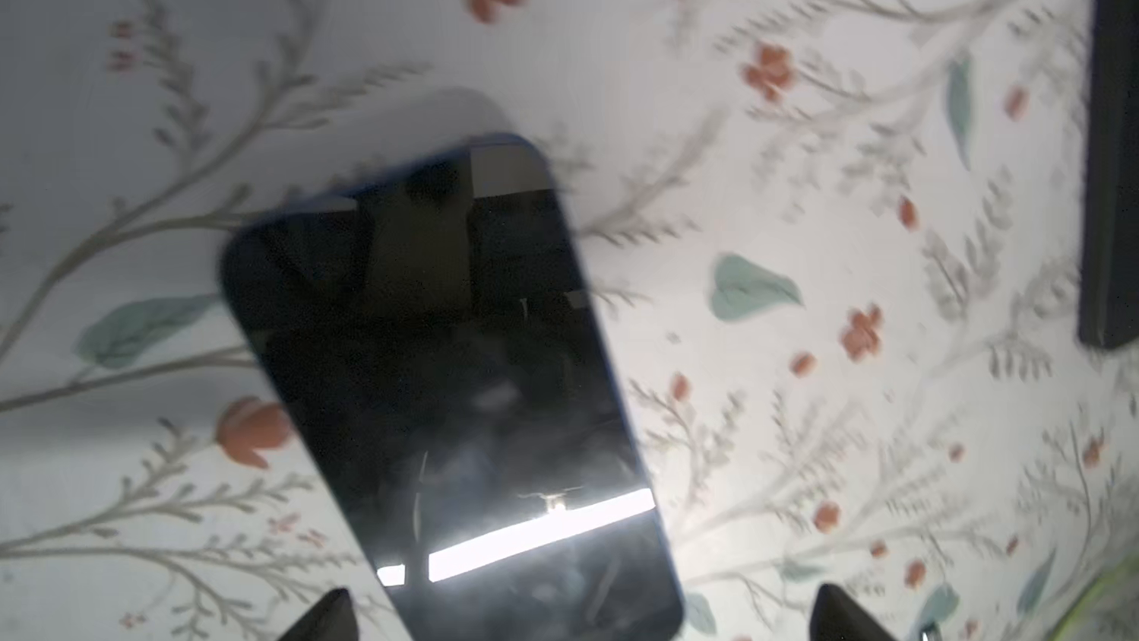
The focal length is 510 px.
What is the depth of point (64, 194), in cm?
10.0
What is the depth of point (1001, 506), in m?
0.21
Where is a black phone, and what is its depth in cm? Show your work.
Location: (410, 305)
Edges: (336, 498), (616, 385)
Span in the image = √((616 - 336)² + (498 - 385)²) = 302 px
Real span ≈ 7.6 cm
Depth = focal length × real span / span in the image = 510 × 7.6 / 302 = 12.8 cm
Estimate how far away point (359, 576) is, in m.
0.13
